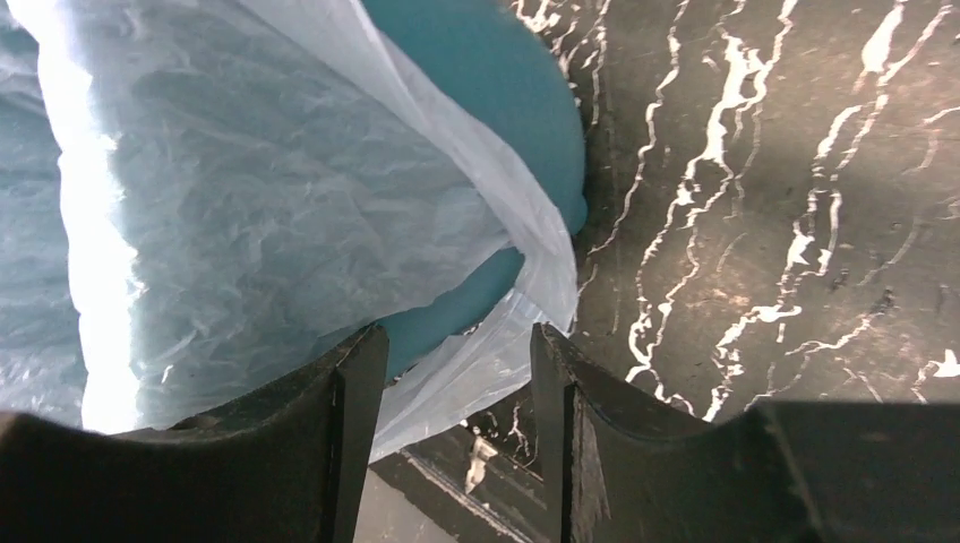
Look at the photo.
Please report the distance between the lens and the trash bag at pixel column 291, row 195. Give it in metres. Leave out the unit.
0.116
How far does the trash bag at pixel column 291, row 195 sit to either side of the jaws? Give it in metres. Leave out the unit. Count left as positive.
0.037
